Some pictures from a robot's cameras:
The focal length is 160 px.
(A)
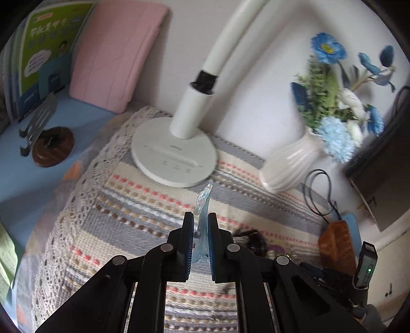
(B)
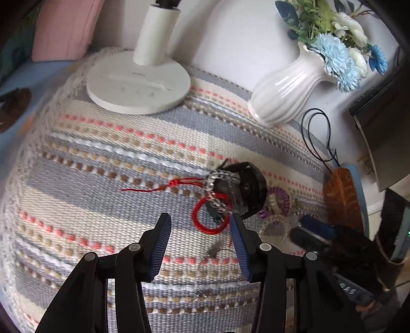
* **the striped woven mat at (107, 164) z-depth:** 128 mm.
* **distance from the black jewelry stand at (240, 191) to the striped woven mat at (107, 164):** 131 mm.
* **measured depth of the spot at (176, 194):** 147 mm.
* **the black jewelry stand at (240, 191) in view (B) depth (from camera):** 153 mm.
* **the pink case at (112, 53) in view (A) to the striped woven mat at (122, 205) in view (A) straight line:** 266 mm.
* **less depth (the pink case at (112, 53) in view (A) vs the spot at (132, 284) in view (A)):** The spot at (132, 284) in view (A).
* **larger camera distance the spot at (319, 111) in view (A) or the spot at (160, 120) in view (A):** The spot at (160, 120) in view (A).
